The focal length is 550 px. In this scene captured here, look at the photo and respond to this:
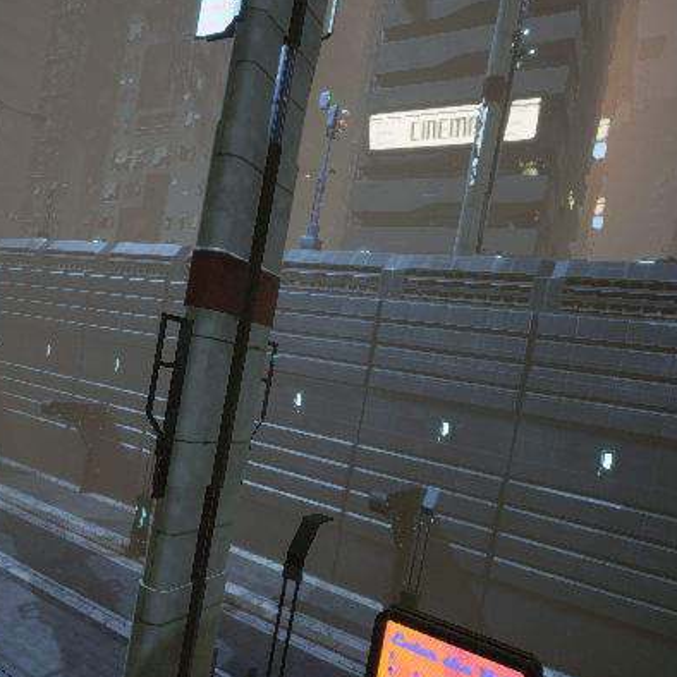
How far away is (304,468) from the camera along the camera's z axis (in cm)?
2314

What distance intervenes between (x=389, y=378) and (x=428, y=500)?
6789 millimetres

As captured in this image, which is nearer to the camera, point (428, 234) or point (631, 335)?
point (631, 335)

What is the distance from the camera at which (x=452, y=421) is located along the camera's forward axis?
20.9m

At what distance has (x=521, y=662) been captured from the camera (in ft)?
23.4

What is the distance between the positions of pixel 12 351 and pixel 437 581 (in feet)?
96.6

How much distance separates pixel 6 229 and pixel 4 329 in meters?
41.9

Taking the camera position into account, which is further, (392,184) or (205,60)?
(205,60)

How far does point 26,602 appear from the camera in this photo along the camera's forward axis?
15327 millimetres

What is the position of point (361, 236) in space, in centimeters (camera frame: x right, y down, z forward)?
(138, -644, 3710)

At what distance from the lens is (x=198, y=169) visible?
159 feet

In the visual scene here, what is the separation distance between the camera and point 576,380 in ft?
62.6

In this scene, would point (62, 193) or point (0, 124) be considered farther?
point (0, 124)

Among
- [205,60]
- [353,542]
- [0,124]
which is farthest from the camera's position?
[0,124]

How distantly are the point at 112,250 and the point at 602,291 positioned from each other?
2530cm

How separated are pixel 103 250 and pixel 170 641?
87.9ft

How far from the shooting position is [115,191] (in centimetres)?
5305

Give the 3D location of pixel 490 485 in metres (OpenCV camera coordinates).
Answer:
(5.43, 5.38, 19.68)

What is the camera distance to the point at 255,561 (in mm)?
22814

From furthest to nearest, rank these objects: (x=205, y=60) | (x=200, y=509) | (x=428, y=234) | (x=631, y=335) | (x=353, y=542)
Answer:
(x=205, y=60)
(x=428, y=234)
(x=353, y=542)
(x=631, y=335)
(x=200, y=509)

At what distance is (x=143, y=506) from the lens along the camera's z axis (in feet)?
67.7

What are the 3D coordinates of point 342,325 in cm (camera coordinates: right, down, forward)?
(11, -42, 2344)

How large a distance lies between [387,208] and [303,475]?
1982 cm
